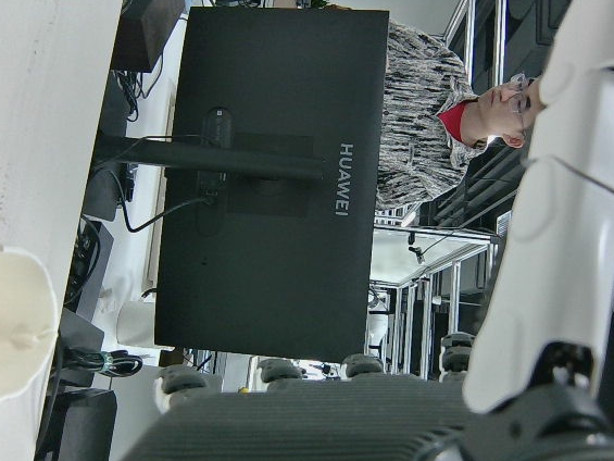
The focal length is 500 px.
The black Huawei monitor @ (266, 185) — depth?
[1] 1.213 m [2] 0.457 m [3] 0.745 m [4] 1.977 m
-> [3] 0.745 m
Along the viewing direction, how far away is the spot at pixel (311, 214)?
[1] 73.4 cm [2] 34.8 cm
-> [1] 73.4 cm
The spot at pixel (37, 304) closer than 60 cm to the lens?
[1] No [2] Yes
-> [2] Yes
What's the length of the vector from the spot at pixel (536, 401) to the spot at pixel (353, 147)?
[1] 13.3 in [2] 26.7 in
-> [2] 26.7 in
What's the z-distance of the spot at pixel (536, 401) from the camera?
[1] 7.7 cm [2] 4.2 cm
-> [1] 7.7 cm
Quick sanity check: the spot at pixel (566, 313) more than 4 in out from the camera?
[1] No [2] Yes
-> [1] No
